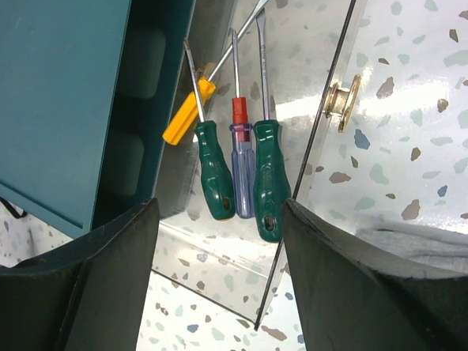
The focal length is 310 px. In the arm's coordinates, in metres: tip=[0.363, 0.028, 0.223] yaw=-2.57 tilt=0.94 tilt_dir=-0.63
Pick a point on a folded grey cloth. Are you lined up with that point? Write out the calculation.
Folded grey cloth: at (419, 239)
Spot straight below the gripper: (280, 185)
Offset right in the image ≈ 0.103 m
Offset up in the image ≈ -0.052 m
Image right, in the arm's axes = (cos(yaw), sin(yaw)) = (cos(-2.57), sin(-2.57)) = (-0.841, -0.541)
Image up, in the arm's axes = (-sin(yaw), cos(yaw)) = (0.541, -0.841)
Move = offset right * image right + offset up * image up = 0.103 * (-0.841, -0.541) + (-0.052) * (0.541, -0.841) = (-0.115, -0.012) m
Goal = tip + move = (0.363, 0.028) + (-0.115, -0.012) = (0.248, 0.016) m
Distance to move = sqrt((-0.115)^2 + (-0.012)^2) = 0.116 m
Lined up (within 0.02 m)? 0.116 >= 0.02, so no
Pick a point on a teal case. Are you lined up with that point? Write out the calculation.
Teal case: at (32, 83)
Spot straight below the gripper: (280, 185)
Offset right in the image ≈ -0.215 m
Offset up in the image ≈ 0.092 m
Image right, in the arm's axes = (cos(yaw), sin(yaw)) = (cos(-2.57), sin(-2.57)) = (-0.841, -0.541)
Image up, in the arm's axes = (-sin(yaw), cos(yaw)) = (0.541, -0.841)
Move = offset right * image right + offset up * image up = -0.215 * (-0.841, -0.541) + 0.092 * (0.541, -0.841) = (0.231, 0.039) m
Goal = tip + move = (0.363, 0.028) + (0.231, 0.039) = (0.594, 0.067) m
Distance to move = sqrt(0.231^2 + 0.039^2) = 0.234 m
Lined up (within 0.02 m)? 0.234 >= 0.02, so no
